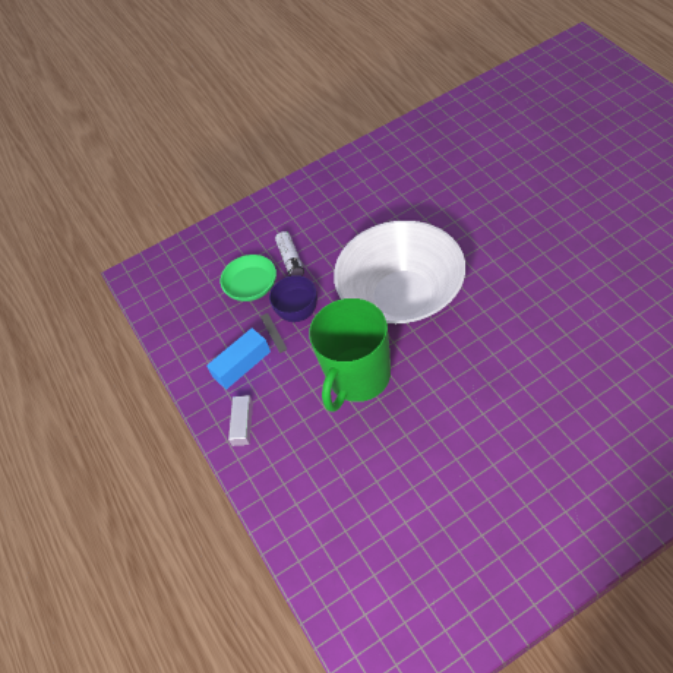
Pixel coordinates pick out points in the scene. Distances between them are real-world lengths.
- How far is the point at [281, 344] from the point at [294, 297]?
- 2.9 inches
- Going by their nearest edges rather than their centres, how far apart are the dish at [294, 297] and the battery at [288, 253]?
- 0.6 inches
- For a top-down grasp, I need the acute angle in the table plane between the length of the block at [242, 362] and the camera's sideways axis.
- 43 degrees
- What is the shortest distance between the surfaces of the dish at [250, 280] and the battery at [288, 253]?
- 0.6 inches
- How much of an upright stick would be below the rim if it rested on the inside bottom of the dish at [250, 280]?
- 0.6 inches
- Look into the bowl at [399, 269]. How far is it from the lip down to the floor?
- 1.9 inches
